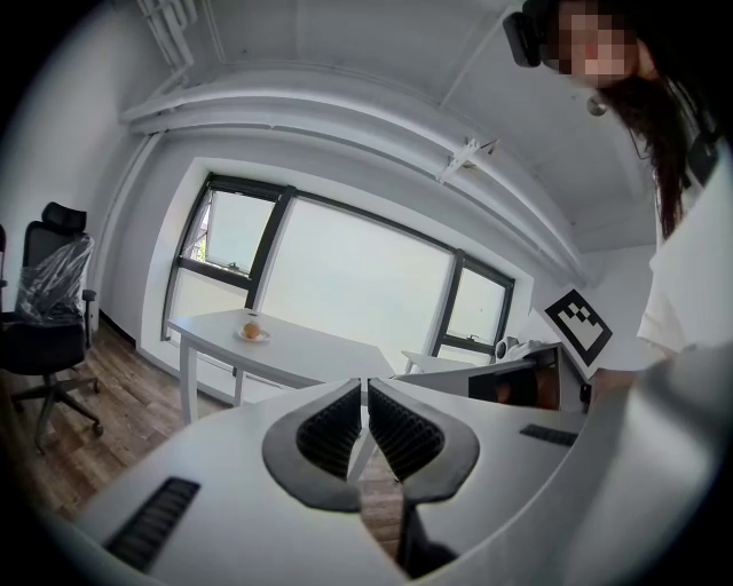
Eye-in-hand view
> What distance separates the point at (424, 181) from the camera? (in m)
About 1.149 m from the camera.
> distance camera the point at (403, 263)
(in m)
About 1.547 m from the camera.
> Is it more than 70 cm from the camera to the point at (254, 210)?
yes
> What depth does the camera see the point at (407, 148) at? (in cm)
About 86.4 cm.
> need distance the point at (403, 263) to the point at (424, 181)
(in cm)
It's about 71.7 cm.
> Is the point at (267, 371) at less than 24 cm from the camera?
no
